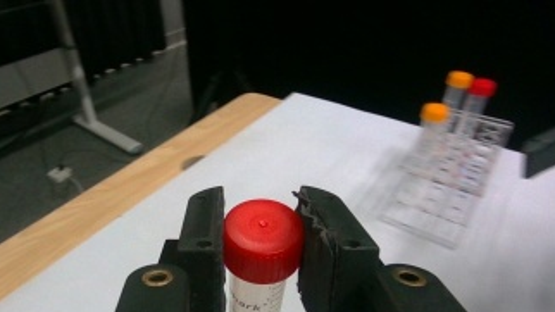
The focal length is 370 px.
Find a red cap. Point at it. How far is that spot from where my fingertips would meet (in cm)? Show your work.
Where the fingertips would meet: pixel (259, 229), depth ≈ 11.2 cm
Red cap: pixel (262, 224), depth ≈ 8.9 cm
Ahead = object depth − fingertip depth = 8.9 − 11.2 = -2.3 cm
Right of the fingertips ≈ -0.1 cm
Down from the fingertips ≈ -0.2 cm
Total distance = √(ahead² + right² + down²) = √((-2.3)² + (-0.1)² + (-0.2)²) = 2.3 cm
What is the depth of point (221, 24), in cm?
140.9
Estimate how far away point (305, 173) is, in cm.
48.3
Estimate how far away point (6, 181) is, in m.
1.531
